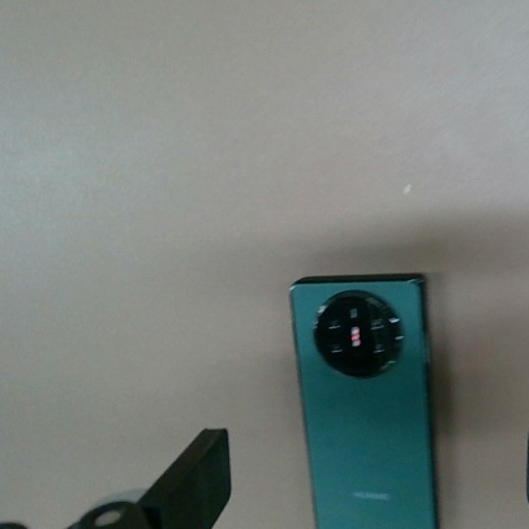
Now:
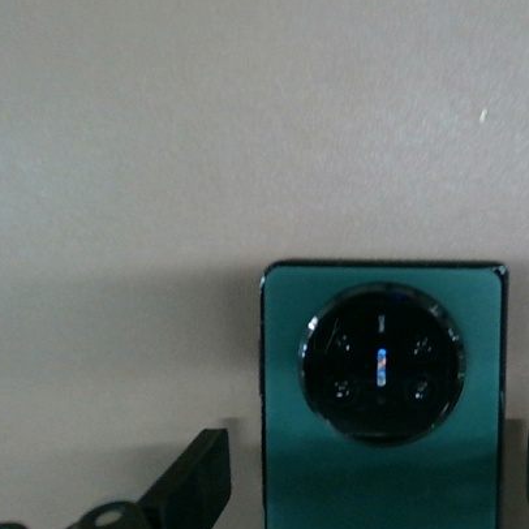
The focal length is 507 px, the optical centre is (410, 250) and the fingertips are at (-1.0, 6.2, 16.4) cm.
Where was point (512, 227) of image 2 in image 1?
[429, 253]
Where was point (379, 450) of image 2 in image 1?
[358, 380]
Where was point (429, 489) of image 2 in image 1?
[386, 406]
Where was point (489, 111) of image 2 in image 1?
[411, 186]
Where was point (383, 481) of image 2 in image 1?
[363, 397]
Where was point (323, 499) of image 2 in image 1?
[332, 406]
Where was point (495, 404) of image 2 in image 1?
[420, 357]
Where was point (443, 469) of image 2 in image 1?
[394, 392]
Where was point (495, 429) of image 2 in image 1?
[421, 373]
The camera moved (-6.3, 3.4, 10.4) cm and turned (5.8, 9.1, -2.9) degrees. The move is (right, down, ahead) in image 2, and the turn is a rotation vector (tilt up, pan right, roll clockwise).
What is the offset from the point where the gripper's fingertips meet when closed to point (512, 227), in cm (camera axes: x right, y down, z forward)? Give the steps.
Match in image 1: (429, 253)
Lens distortion: small
Without the rotation = (429, 253) rotated by (-5.8, -9.1, 2.9) degrees = (347, 304)
Parallax in x = 347 - 512 = -165 px
Pixels from centre = 347 - 410 = -63 px
Depth = (focal length * move right - pixels from centre * move ahead) / parallax = (507 * (-6.3) - (-63) * 10.4) / (-165) = (-3194.1 - (-655.2)) / (-165) = -2538.9 / (-165) = 15.4 cm
Right of the camera = (x - centre x) * depth / focal length = (512 - 410) * 15.4 / 507 = 3.1 cm
Down from the camera = (y - centre y) * depth / focal length = (227 - 250) * 15.4 / 507 = -0.7 cm
From the fingertips = (right, down, depth) - fingertips = (3.1, -0.7, 15.4) - (-1.0, 6.2, 16.4) = (4.1, -6.9, -1.0) cm
Between the fingers? no
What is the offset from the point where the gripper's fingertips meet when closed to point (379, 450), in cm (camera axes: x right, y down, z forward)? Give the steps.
Match in image 1: (358, 380)
Lens distortion: small
Without the rotation = (358, 380) rotated by (-5.8, -9.1, 2.9) degrees = (263, 436)
Parallax in x = 263 - 379 = -116 px
Pixels from centre = 263 - 410 = -147 px
Depth = (focal length * move right - pixels from centre * move ahead) / parallax = (507 * (-6.3) - (-147) * 10.4) / (-116) = (-3194.1 - (-1528.8)) / (-116) = -1665.3 / (-116) = 14.4 cm
Right of the camera = (x - centre x) * depth / focal length = (379 - 410) * 14.4 / 507 = -0.9 cm
Down from the camera = (y - centre y) * depth / focal length = (450 - 250) * 14.4 / 507 = 5.7 cm
From the fingertips = (right, down, depth) - fingertips = (-0.9, 5.7, 14.4) - (-1.0, 6.2, 16.4) = (0.1, -0.5, -2.0) cm
Between the fingers? yes
